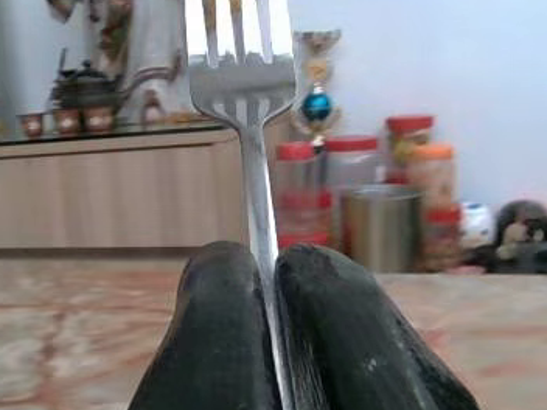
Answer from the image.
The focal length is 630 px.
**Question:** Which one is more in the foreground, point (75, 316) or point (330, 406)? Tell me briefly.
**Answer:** Point (330, 406), it seems.

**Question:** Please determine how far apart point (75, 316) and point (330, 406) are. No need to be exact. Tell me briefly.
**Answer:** 65 centimetres or so.

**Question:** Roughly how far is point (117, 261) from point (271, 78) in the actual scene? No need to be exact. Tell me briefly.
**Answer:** Around 90 centimetres.

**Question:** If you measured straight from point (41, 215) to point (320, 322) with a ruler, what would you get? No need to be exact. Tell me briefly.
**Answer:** The distance is about 99 centimetres.

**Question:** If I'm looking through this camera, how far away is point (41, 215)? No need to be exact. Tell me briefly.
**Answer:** About 99 centimetres from the camera.

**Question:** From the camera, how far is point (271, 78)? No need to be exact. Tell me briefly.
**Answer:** The camera is 13 centimetres from point (271, 78).

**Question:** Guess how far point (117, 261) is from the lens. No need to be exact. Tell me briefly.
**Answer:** Estimated at 98 centimetres.

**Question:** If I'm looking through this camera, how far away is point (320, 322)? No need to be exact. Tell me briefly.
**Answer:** Close to 7 centimetres.

